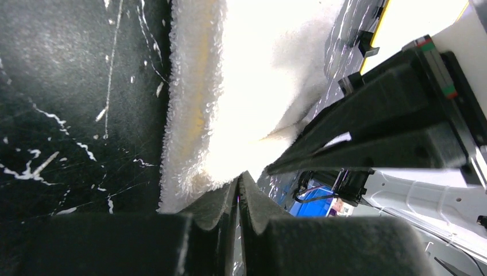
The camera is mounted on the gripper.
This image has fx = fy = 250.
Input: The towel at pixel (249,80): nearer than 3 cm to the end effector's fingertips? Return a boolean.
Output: False
